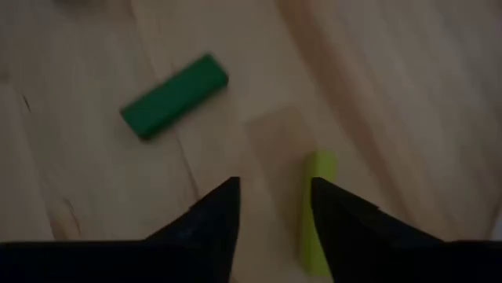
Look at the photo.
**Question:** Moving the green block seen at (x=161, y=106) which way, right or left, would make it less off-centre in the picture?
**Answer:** right

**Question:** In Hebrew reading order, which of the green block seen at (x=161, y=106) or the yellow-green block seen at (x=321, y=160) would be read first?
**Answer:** the yellow-green block

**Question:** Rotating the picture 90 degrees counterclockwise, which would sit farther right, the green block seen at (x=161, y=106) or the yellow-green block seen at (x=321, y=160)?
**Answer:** the yellow-green block

